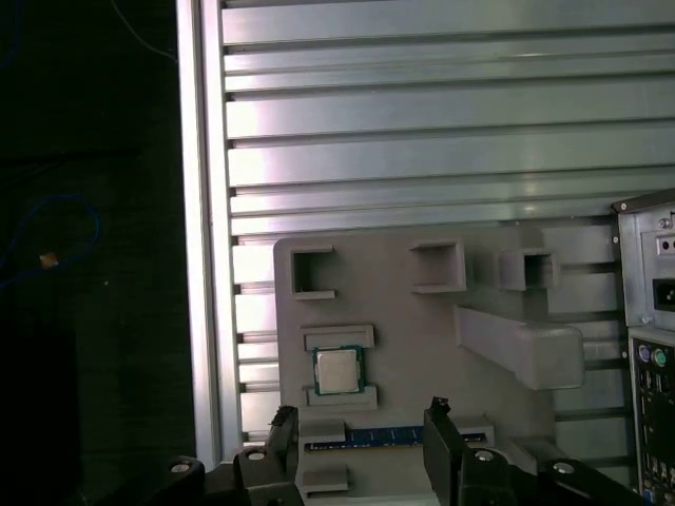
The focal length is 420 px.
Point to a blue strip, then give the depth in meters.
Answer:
[401, 433], 0.322 meters

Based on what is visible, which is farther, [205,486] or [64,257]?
[64,257]

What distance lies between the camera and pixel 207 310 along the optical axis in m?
0.342

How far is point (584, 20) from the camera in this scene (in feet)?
1.148

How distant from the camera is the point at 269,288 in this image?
13.55 inches

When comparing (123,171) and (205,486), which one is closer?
(205,486)

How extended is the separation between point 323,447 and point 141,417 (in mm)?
1082

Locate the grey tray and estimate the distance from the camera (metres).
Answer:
(423, 316), 0.336 metres

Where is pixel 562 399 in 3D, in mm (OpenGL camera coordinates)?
(187, -116, -341)

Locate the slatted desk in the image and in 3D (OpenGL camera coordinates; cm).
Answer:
[423, 104], at (7.3, 12.9, -34.9)

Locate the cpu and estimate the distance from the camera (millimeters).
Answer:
(339, 369), 321 millimeters

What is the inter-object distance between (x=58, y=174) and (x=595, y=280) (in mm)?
1365

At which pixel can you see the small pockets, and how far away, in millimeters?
(436, 265), 336 millimeters

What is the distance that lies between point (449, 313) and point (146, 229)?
42.68 inches

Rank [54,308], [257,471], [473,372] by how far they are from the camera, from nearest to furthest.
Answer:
[257,471]
[473,372]
[54,308]

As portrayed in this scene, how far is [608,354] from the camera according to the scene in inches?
13.45

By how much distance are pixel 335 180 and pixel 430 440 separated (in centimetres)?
24.9

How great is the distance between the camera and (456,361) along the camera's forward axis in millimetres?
335

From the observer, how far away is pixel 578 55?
350mm

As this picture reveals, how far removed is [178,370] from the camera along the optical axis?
1189 millimetres

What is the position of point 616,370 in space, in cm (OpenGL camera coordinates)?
(23.1, -9.2, -34.1)

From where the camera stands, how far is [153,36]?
1.209 metres
